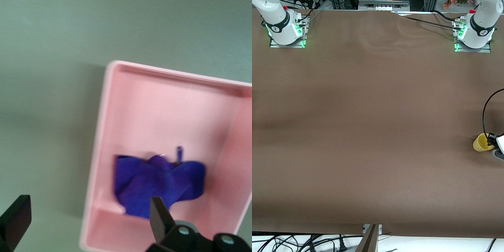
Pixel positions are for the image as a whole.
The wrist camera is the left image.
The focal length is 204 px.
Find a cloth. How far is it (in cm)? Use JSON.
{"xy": [157, 181], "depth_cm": 35.2}
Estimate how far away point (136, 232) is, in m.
0.400
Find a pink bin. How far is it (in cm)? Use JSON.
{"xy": [167, 105], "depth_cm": 36.7}
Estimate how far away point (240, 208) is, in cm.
31.5
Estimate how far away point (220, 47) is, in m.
0.334
